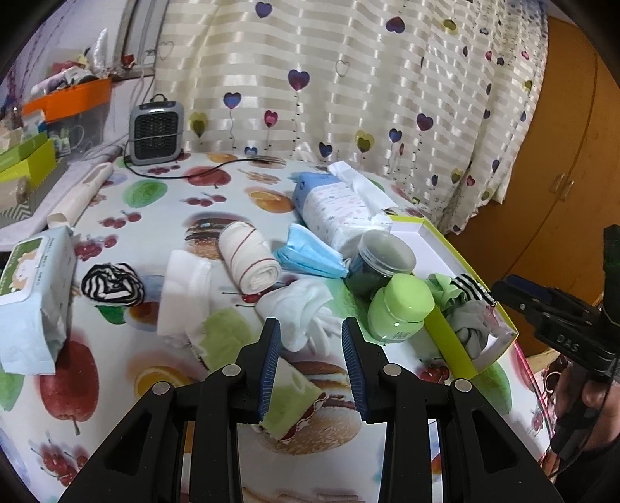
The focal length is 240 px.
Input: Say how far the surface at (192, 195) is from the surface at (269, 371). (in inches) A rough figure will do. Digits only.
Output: 13
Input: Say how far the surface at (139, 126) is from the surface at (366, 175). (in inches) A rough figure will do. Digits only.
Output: 22
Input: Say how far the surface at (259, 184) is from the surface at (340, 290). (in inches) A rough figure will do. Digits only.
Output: 10
